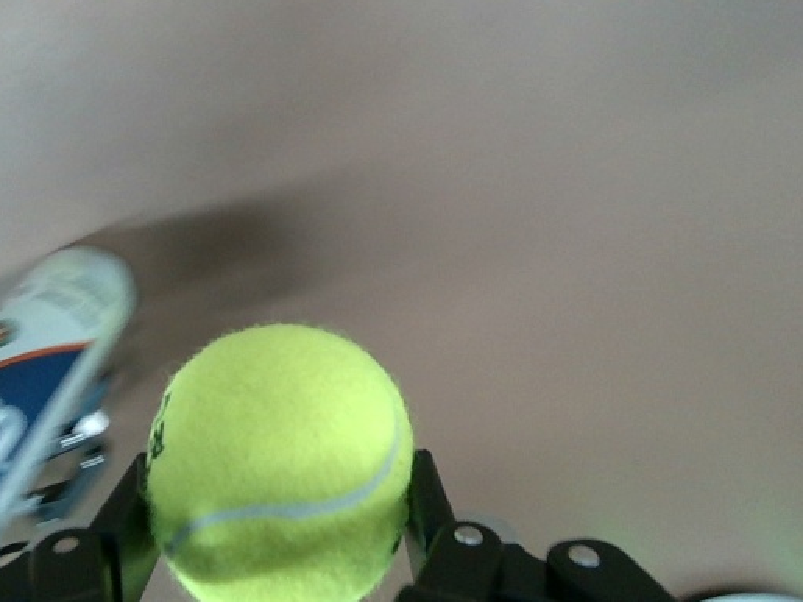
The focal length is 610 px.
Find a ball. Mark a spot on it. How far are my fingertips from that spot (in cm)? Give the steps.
Where the fingertips would meet: at (283, 474), depth ≈ 16.4 cm
Ball: at (276, 468), depth ≈ 12.6 cm
Ahead = object depth - fingertip depth = 12.6 - 16.4 = -3.8 cm
Right of the fingertips ≈ 0.1 cm
Down from the fingertips ≈ -1.5 cm
Distance = sqrt(ahead^2 + right^2 + down^2) = sqrt((-3.8)^2 + 0.1^2 + (-1.5)^2) = 4.1 cm
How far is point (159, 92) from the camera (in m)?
0.382
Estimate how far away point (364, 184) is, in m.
0.401
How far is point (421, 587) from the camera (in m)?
0.093
